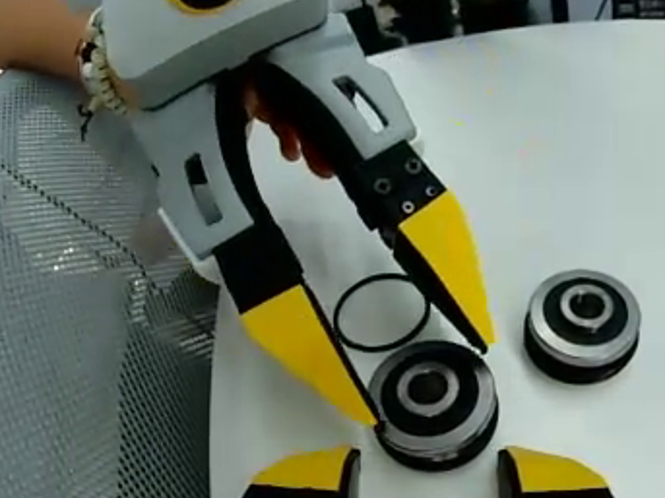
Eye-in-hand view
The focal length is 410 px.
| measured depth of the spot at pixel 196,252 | 12.3 cm. |
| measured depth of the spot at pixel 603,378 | 11.4 cm. |
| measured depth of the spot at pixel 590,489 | 5.9 cm. |
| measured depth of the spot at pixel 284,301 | 11.7 cm. |
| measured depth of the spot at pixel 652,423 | 9.7 cm. |
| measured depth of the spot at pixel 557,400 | 11.9 cm. |
